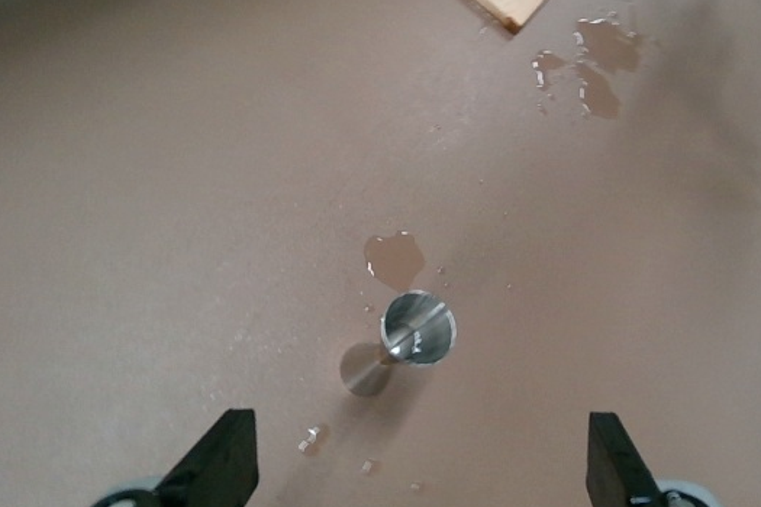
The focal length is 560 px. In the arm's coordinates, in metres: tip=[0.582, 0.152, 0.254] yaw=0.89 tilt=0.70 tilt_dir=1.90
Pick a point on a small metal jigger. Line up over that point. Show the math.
Small metal jigger: at (363, 365)
Where the gripper would land: (287, 472)
Offset right in the picture ≈ 0.049 m
Offset up in the picture ≈ 0.076 m
Picture right, in the arm's axes = (cos(yaw), sin(yaw)) = (cos(0.89), sin(0.89)) = (0.629, 0.777)
Picture up, in the arm's axes = (-sin(yaw), cos(yaw)) = (-0.777, 0.629)
Move = offset right × picture right + offset up × picture up = 0.049 × (0.629, 0.777) + 0.076 × (-0.777, 0.629) = (-0.028, 0.086) m
Target = tip + move = (0.582, 0.152) + (-0.028, 0.086) = (0.554, 0.238) m
Length of the move = √((-0.028)² + 0.086²) = 0.090 m
Lined up to begin with (within 0.02 m)? 0.090 ≥ 0.02, so no
